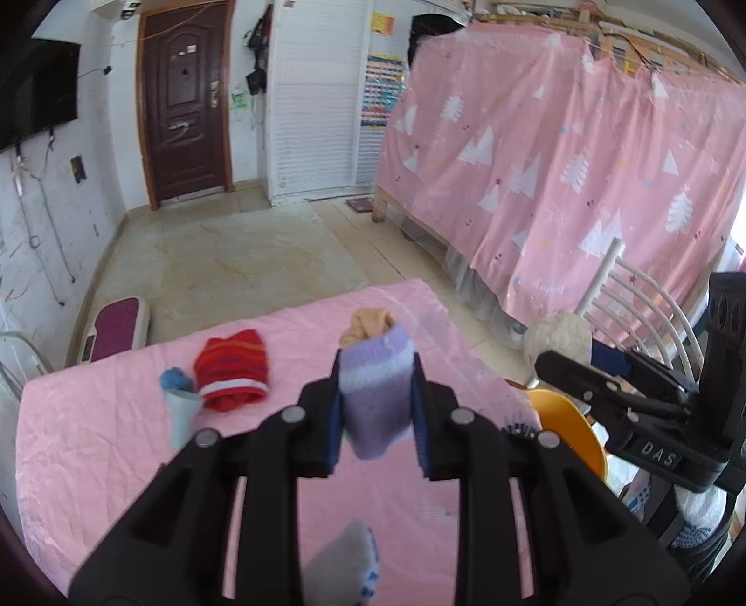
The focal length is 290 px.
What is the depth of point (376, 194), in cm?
199.9
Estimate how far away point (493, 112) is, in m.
1.129
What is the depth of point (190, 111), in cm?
178.3
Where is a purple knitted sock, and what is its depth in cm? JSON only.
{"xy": [374, 367], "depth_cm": 8.8}
